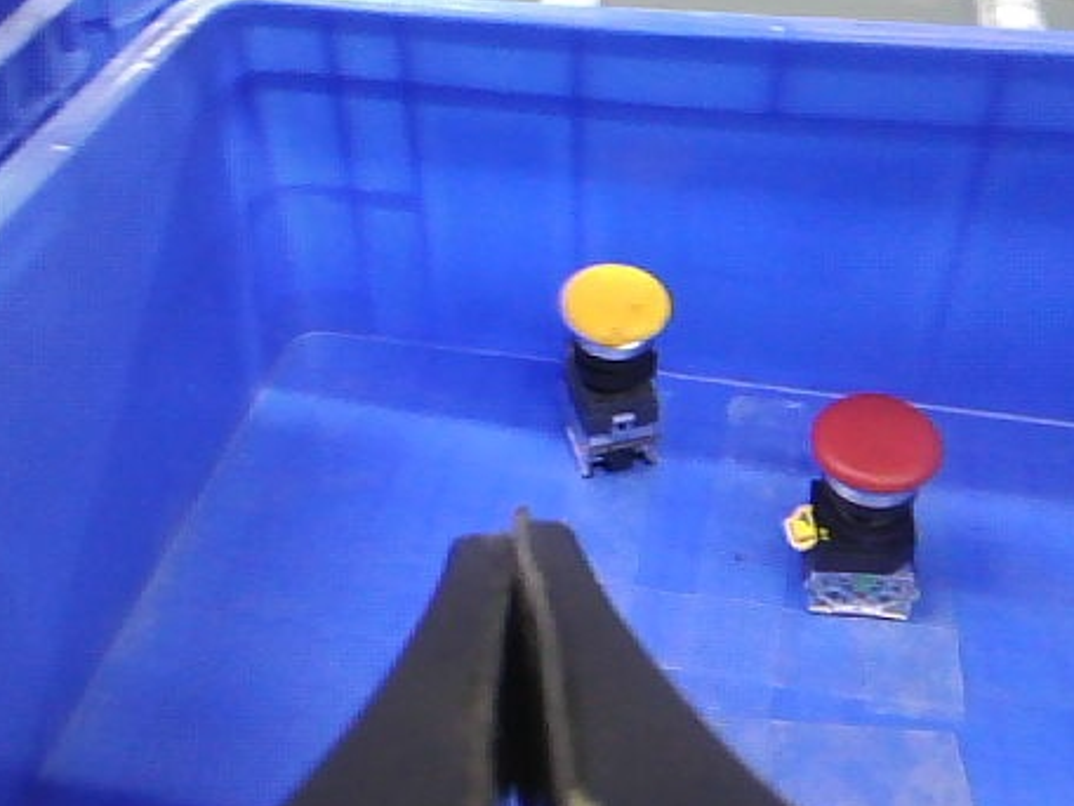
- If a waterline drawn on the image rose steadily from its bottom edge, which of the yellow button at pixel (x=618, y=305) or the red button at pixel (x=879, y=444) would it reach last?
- the yellow button
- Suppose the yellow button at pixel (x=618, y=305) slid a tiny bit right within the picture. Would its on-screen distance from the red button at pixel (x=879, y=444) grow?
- no
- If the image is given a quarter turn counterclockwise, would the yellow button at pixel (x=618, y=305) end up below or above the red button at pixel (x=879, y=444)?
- below
